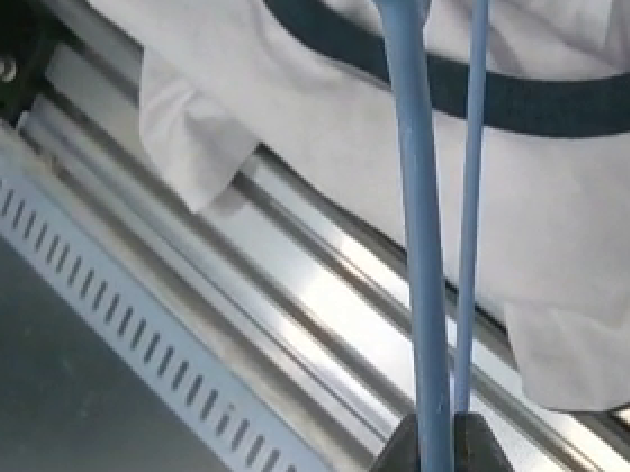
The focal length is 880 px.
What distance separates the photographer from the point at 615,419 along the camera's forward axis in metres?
0.306

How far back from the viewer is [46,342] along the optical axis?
492 millimetres

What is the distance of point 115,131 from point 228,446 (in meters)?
0.165

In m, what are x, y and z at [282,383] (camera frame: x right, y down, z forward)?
(-0.014, 0.065, 0.395)

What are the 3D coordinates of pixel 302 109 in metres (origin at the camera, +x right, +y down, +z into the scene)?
(-0.003, -0.044, 0.318)

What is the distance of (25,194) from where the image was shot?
50.1 centimetres

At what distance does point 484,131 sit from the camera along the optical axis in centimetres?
26.1

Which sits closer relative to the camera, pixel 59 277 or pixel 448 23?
pixel 448 23

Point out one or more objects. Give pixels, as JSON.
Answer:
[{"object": "hanger", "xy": [419, 207]}]

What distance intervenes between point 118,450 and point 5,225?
0.465ft

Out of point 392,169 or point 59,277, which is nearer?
point 392,169

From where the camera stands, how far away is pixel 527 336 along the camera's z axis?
272 millimetres

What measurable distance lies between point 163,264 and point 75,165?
0.077 meters

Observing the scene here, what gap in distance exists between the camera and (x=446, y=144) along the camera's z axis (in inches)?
10.62

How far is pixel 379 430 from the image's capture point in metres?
0.363

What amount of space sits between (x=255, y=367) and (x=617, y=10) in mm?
228

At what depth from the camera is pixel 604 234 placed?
0.779ft

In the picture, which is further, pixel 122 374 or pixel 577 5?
pixel 122 374
